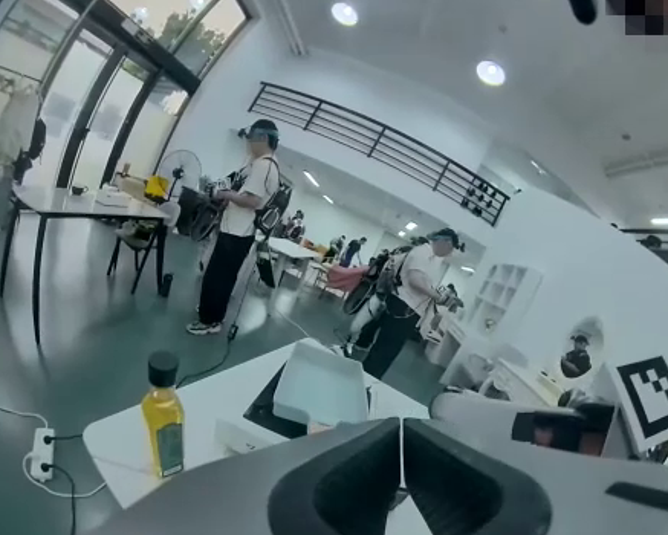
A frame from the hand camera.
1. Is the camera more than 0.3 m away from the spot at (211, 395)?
Yes.
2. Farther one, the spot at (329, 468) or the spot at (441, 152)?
The spot at (441, 152).
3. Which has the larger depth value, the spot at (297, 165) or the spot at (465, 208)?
The spot at (297, 165).
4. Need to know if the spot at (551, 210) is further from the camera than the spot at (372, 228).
No.
